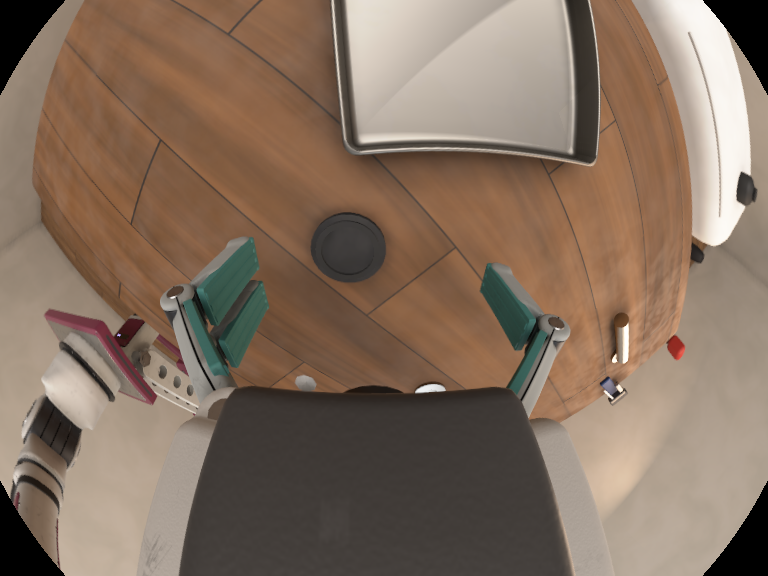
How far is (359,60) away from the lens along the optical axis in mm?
106

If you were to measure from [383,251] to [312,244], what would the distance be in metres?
0.049

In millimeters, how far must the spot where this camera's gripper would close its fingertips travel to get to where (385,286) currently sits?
65

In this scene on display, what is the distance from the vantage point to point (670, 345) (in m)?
0.841

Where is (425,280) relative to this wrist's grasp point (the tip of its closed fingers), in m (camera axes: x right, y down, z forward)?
(0.037, 0.001, 0.062)

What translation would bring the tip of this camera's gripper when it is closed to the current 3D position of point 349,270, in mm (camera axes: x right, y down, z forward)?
(-18, -5, 49)

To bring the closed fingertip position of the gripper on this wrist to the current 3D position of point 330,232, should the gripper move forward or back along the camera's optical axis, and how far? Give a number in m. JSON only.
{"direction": "forward", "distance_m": 0.033}

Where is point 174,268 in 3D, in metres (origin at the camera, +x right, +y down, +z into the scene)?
(-0.188, -0.018, 0.179)

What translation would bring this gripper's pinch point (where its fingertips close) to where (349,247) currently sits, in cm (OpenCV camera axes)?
(-1.7, -2.0, 3.9)

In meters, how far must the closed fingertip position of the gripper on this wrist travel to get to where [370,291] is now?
0.067

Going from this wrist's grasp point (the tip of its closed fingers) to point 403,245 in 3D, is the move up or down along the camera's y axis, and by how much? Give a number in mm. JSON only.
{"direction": "up", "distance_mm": 23}

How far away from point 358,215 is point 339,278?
49 mm

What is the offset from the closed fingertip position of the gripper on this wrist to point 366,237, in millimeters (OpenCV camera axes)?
(-6, -26, 36)

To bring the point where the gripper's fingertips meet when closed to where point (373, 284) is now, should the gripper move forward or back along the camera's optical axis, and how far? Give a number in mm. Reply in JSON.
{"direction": "forward", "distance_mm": 63}

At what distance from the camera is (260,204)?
0.512 feet

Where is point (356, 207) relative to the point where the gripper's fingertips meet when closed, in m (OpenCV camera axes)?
(-0.012, -0.045, 0.029)

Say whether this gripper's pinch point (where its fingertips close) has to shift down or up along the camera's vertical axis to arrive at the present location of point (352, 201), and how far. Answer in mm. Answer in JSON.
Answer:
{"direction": "up", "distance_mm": 49}

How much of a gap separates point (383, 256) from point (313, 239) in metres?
0.049

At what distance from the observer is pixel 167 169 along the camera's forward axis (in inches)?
5.18

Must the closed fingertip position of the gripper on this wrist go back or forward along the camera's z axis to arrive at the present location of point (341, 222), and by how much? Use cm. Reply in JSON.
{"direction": "forward", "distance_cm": 2.7}
